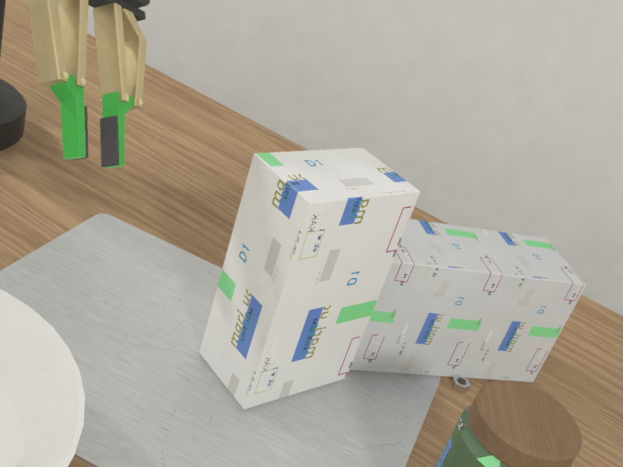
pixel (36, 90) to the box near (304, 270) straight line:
20.4 inches
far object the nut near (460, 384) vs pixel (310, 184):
the nut near (460, 384)
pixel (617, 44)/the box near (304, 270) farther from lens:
pixel (617, 44)
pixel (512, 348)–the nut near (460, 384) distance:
2.0 inches
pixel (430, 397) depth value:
23.2 inches
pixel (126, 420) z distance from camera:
19.0 inches
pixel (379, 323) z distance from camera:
22.4 inches
